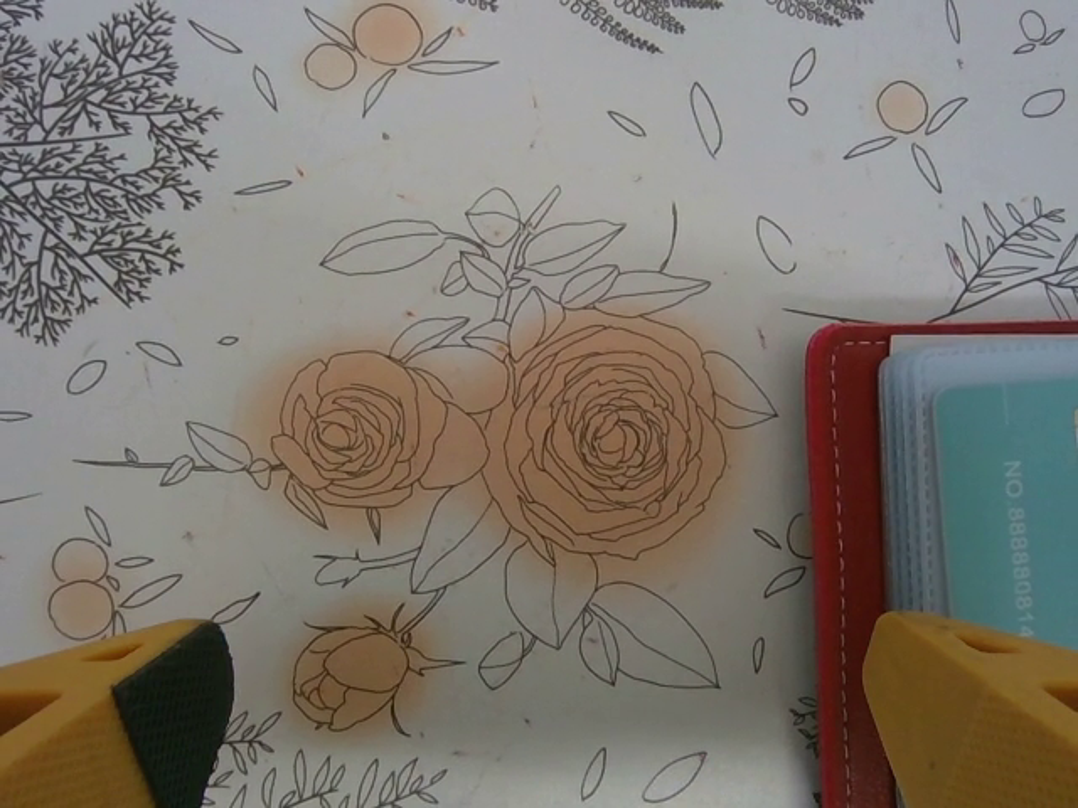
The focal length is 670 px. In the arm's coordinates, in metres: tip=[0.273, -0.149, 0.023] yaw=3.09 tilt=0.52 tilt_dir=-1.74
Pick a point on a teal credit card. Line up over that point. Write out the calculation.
Teal credit card: at (1004, 436)
Spot straight below the gripper: (538, 622)
Offset right in the image ≈ 0.072 m
Offset up in the image ≈ 0.030 m
Image right, in the arm's axes = (cos(yaw), sin(yaw)) = (cos(3.09), sin(3.09)) = (-0.999, 0.052)
Image up, in the arm's axes = (-sin(yaw), cos(yaw)) = (-0.052, -0.999)
Move = offset right × image right + offset up × image up = 0.072 × (-0.999, 0.052) + 0.030 × (-0.052, -0.999) = (-0.073, -0.026) m
Target = tip + move = (0.273, -0.149) + (-0.073, -0.026) = (0.200, -0.175) m
Length of the move = √((-0.073)² + (-0.026)²) = 0.077 m
Lined up already (within 0.02 m)? 0.077 ≥ 0.02, so no
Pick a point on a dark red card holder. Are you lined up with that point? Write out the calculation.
Dark red card holder: at (844, 357)
Spot straight below the gripper: (538, 622)
Offset right in the image ≈ 0.049 m
Offset up in the image ≈ 0.043 m
Image right, in the arm's axes = (cos(yaw), sin(yaw)) = (cos(3.09), sin(3.09)) = (-0.999, 0.052)
Image up, in the arm's axes = (-sin(yaw), cos(yaw)) = (-0.052, -0.999)
Move = offset right × image right + offset up × image up = 0.049 × (-0.999, 0.052) + 0.043 × (-0.052, -0.999) = (-0.051, -0.040) m
Target = tip + move = (0.273, -0.149) + (-0.051, -0.040) = (0.222, -0.189) m
Length of the move = √((-0.051)² + (-0.040)²) = 0.065 m
Lined up (within 0.02 m)? 0.065 ≥ 0.02, so no
